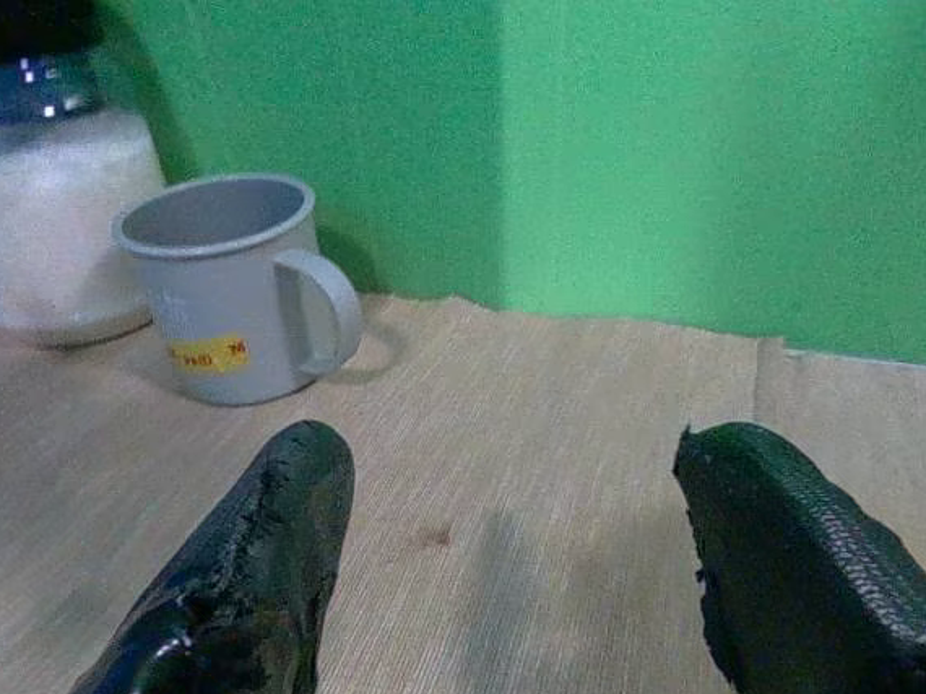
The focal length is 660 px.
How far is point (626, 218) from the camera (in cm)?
29.0
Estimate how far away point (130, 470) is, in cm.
26.5
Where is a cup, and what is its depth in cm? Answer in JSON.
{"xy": [255, 316], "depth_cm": 26.1}
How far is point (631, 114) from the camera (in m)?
0.266
